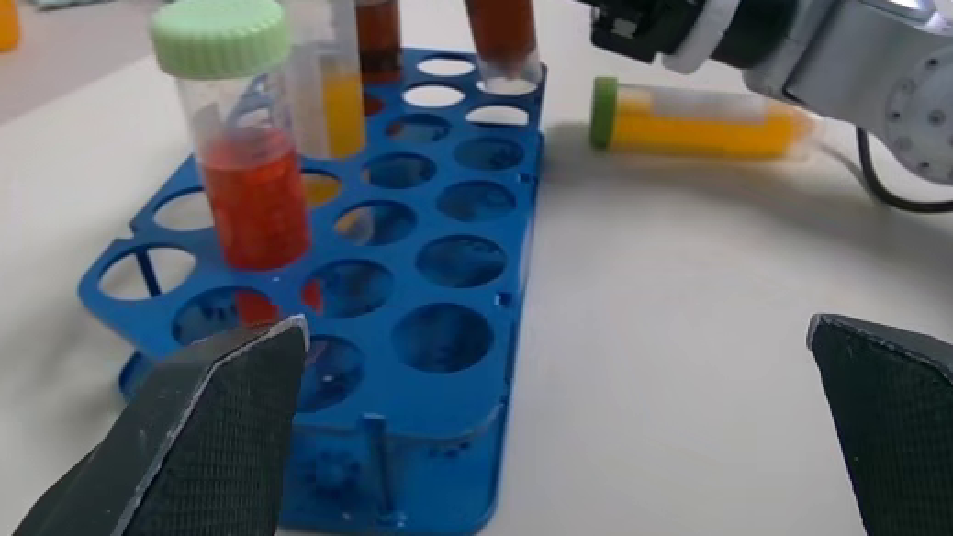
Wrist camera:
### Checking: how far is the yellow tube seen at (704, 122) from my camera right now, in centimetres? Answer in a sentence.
From the lens, the yellow tube seen at (704, 122) is about 36.1 centimetres away.

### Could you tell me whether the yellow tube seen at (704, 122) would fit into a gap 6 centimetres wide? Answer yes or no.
yes

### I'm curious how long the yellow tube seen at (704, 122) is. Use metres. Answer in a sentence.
The longest side of the yellow tube seen at (704, 122) is approximately 0.109 metres.

